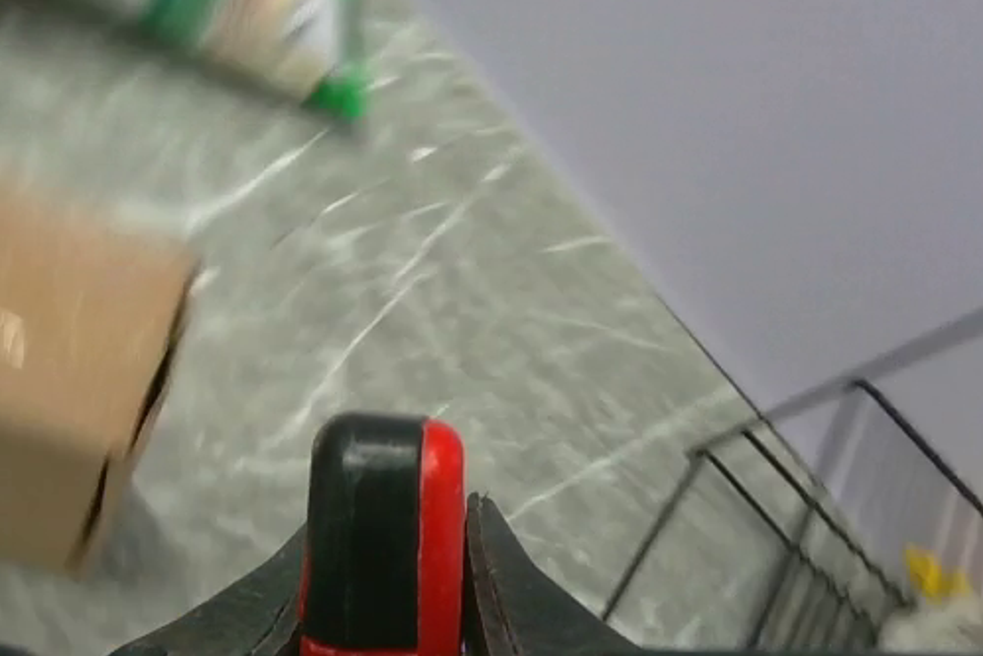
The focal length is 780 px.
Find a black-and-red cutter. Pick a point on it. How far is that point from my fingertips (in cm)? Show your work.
Where the fingertips would meet: at (408, 515), depth ≈ 14.9 cm
Black-and-red cutter: at (385, 566), depth ≈ 9.5 cm
Ahead = object depth − fingertip depth = 9.5 − 14.9 = -5.4 cm
Right of the fingertips ≈ -0.1 cm
Down from the fingertips ≈ 0.0 cm
Straight-line distance = √(ahead² + right² + down²) = √((-5.4)² + (-0.1)² + 0.0²) = 5.4 cm
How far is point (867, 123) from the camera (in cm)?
44.1
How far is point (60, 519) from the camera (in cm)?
25.4
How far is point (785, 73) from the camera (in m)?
0.454
